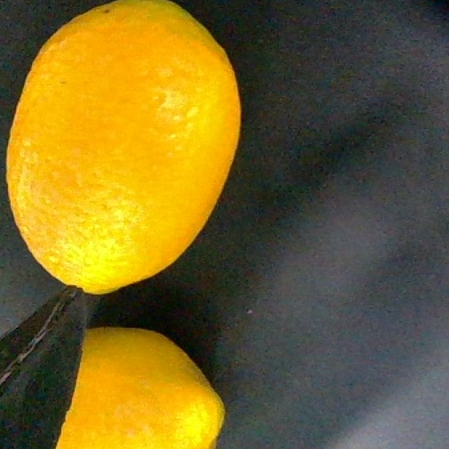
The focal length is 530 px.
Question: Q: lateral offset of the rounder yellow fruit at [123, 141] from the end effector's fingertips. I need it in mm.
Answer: Left by 38 millimeters.

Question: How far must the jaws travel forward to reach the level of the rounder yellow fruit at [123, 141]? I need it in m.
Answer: Around 0.034 meters.

